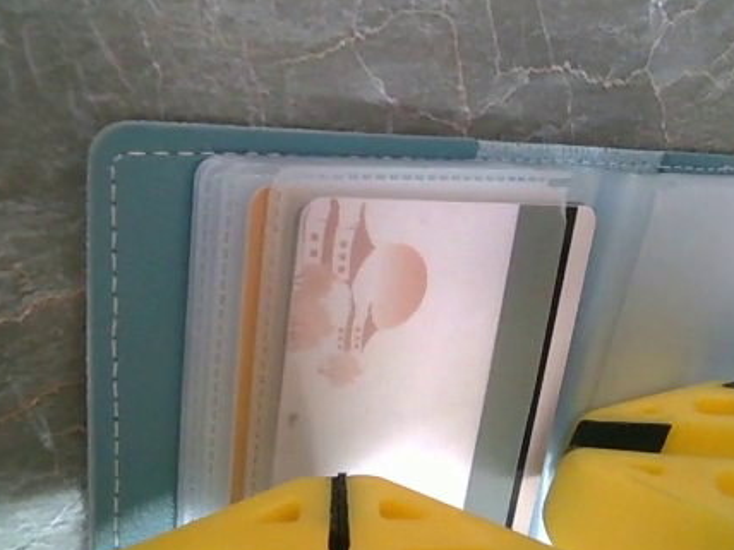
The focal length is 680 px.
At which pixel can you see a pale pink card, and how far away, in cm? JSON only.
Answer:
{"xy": [390, 343], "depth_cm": 10.5}

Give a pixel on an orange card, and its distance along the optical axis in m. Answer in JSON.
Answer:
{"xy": [249, 360], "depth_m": 0.096}

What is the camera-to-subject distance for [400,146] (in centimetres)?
10.4

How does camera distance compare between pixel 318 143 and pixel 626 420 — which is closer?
pixel 318 143

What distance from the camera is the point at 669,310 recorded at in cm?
13.8

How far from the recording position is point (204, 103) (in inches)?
3.47

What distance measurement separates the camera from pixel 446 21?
10.2 centimetres

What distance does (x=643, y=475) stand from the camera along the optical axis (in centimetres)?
10.4

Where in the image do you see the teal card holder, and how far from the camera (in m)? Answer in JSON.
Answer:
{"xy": [132, 360], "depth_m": 0.093}

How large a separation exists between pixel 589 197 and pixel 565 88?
1.9cm

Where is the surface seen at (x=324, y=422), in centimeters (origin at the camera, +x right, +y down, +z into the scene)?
(-0.6, 2.2, 10.3)

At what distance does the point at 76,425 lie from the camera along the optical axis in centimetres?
9.4

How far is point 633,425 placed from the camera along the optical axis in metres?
0.12

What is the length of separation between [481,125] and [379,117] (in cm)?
1.9

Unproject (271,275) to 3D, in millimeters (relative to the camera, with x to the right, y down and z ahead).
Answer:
(-13, 0, 94)

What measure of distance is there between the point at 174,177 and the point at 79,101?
0.01 metres

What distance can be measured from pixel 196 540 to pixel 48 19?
0.06 metres

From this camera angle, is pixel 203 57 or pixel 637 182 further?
pixel 637 182

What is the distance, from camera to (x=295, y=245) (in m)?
0.09

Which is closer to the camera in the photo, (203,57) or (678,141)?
(203,57)
